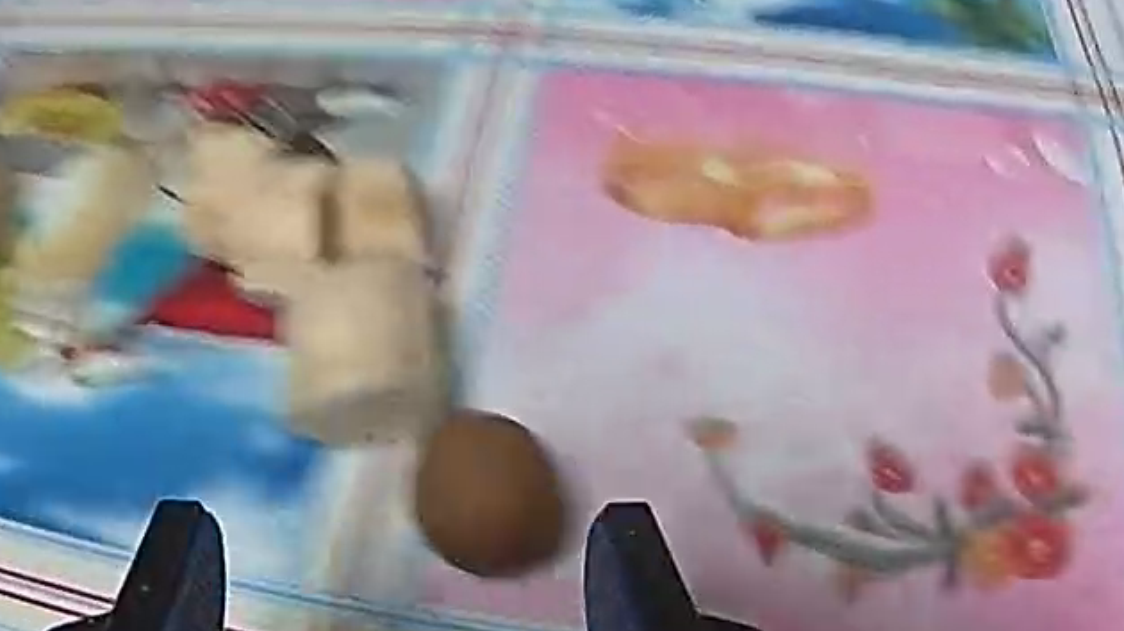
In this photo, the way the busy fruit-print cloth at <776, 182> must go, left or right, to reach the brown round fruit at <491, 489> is left.
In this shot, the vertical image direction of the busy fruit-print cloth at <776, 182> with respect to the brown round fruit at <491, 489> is up.
